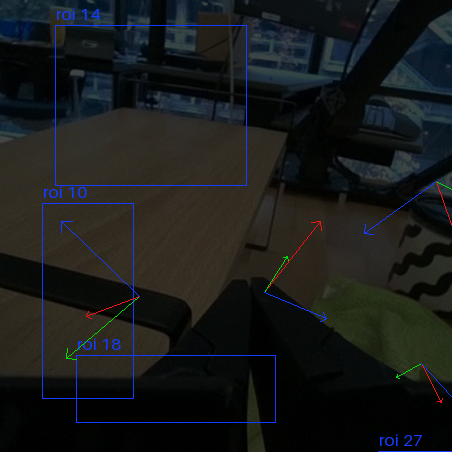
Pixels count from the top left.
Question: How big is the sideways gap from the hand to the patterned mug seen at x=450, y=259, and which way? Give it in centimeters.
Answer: Right by 21.8 cm

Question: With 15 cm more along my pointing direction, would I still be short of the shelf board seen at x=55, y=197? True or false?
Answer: False

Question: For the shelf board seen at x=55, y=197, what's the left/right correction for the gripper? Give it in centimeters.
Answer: Left by 9.2 cm

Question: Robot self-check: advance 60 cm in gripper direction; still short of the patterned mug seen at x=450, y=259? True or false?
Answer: False

